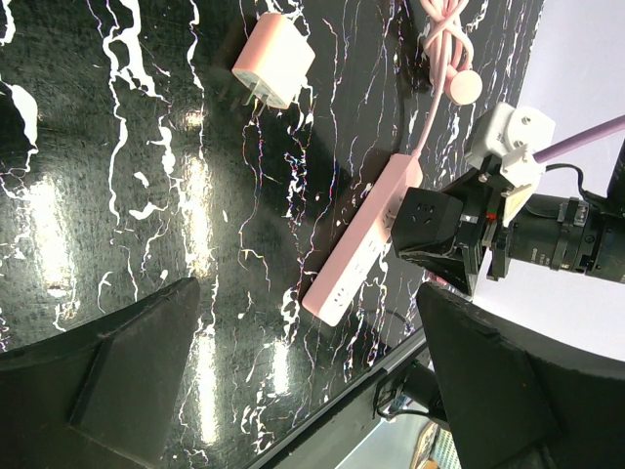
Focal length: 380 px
[request] I'd like the distance from the camera to the spot at (322, 192). Roughly is fine.
[reply] 14 in from the camera.
[request] camera to the spot at (210, 267) distance pls
Roughly is fine.
[reply] Roughly 11 in from the viewpoint.
[request] How far does the spot at (584, 201) sit from the spot at (124, 199)? Roughly is fine.
[reply] I'd say 13 in.
